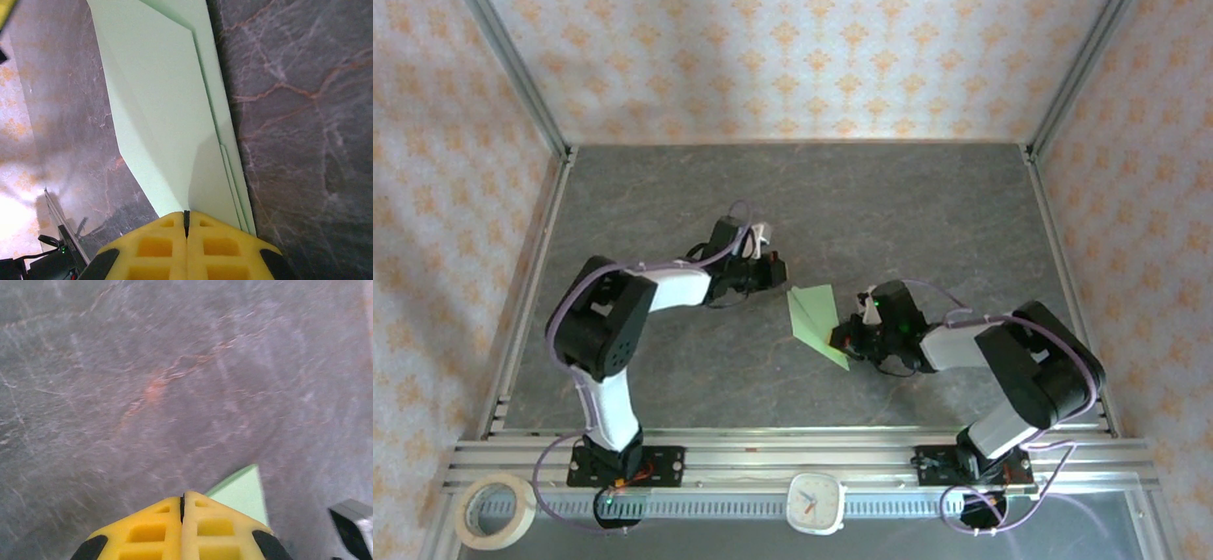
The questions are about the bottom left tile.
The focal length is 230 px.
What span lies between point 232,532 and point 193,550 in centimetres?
1.6

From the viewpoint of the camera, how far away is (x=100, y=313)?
111mm

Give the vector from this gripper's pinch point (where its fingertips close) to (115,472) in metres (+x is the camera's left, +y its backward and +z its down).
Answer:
(0.034, -0.017, -0.009)

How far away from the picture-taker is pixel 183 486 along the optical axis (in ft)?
0.448

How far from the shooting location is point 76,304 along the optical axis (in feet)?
0.342

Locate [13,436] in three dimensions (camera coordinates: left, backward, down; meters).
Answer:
(0.065, -0.086, 0.006)

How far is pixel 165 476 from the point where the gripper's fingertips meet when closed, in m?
0.037

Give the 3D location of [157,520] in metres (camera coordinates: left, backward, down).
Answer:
(0.008, -0.072, 0.031)

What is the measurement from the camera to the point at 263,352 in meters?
0.203

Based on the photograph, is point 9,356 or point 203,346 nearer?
point 9,356

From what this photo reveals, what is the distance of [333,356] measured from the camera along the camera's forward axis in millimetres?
324

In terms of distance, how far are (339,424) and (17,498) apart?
368mm

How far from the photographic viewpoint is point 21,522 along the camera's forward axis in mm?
86

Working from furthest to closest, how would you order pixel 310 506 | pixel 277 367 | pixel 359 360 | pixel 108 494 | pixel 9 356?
1. pixel 359 360
2. pixel 310 506
3. pixel 277 367
4. pixel 108 494
5. pixel 9 356

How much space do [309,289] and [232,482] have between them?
0.273 meters

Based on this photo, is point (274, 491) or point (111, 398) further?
point (274, 491)

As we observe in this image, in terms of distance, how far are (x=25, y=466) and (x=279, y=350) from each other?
0.224 meters

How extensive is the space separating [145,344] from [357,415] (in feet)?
1.330

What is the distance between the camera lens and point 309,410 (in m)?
0.260

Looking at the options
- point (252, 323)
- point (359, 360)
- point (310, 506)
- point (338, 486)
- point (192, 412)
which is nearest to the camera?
point (192, 412)

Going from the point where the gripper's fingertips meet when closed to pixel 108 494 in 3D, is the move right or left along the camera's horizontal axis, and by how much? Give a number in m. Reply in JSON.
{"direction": "left", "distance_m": 0.037}

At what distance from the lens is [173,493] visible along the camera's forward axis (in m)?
0.131

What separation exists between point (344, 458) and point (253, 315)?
10.15 inches

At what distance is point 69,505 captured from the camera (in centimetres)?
9.7

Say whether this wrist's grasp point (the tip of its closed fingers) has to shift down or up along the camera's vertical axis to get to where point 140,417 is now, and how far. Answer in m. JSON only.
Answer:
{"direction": "up", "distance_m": 0.036}

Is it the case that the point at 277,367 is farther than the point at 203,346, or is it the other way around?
the point at 277,367

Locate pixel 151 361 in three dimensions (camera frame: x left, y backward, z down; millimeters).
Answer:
(18, -128, -33)
